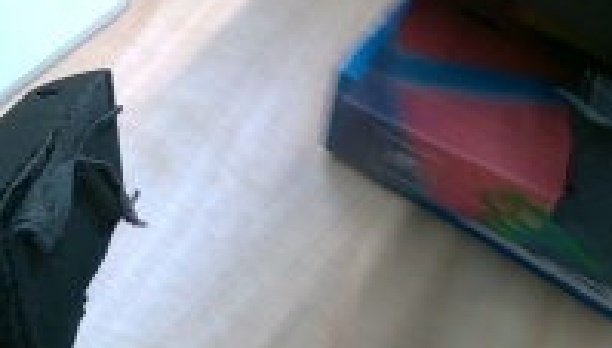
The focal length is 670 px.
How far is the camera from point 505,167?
10.8 cm

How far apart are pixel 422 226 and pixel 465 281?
1.6cm

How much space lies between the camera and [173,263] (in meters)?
0.15

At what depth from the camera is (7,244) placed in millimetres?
70

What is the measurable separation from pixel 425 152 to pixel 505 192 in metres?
0.01

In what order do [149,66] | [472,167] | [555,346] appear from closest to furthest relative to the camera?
[472,167], [555,346], [149,66]

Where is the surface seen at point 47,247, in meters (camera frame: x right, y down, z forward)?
(-0.030, 0.008, 0.078)

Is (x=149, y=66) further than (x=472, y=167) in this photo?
Yes

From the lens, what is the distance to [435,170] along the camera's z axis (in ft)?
0.38

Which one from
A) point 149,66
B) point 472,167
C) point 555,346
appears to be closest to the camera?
point 472,167

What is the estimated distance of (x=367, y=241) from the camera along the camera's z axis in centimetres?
15.3

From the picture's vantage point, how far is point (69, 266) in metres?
0.08

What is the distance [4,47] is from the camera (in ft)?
0.59

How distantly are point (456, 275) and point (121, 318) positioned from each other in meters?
0.07

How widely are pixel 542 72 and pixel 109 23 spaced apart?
0.12 meters

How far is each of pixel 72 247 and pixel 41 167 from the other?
0.01m

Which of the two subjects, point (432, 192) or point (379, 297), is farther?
point (379, 297)

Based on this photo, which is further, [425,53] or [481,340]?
[481,340]

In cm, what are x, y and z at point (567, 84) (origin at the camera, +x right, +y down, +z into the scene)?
(4.6, -1.6, 11.7)

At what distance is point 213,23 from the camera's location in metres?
0.19

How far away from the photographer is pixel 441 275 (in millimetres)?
149

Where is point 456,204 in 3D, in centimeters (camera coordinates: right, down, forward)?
(2.6, 0.5, 11.8)

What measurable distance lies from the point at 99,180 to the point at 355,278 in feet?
0.24
